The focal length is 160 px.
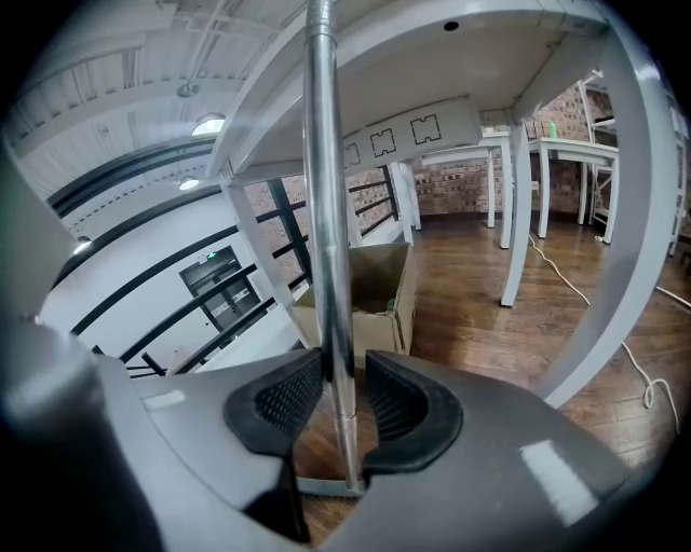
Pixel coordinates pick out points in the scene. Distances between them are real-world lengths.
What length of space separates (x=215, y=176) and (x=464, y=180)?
6.497ft

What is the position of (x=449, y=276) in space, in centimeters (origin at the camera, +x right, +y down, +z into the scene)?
(57.9, 2.5, 81.4)

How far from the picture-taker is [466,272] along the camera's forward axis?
0.795m

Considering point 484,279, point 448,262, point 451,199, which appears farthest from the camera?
point 451,199

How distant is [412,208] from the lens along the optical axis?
4.908ft

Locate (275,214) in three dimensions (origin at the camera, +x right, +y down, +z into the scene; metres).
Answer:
(-0.324, -0.273, 0.707)

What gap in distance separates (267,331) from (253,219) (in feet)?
1.714

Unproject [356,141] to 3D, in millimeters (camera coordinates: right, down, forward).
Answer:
(38, -421, 443)

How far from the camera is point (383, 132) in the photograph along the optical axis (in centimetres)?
38.2

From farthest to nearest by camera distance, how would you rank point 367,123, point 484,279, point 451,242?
point 451,242, point 484,279, point 367,123

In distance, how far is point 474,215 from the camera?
4.695ft

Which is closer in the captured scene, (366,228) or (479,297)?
(479,297)

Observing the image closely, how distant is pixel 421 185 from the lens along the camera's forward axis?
160.1 cm

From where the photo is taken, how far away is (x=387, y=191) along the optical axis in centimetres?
168.3

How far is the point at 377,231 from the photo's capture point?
1.485 m

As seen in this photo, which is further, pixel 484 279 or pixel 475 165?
pixel 475 165

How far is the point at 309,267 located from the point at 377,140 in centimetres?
67.0

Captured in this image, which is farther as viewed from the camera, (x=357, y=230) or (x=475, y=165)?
(x=475, y=165)

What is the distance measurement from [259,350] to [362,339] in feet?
1.636

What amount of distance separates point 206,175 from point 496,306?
1.135 metres

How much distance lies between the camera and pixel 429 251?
112.4 centimetres

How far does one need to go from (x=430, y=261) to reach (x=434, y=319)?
51.3 cm

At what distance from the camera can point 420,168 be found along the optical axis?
1.508 metres
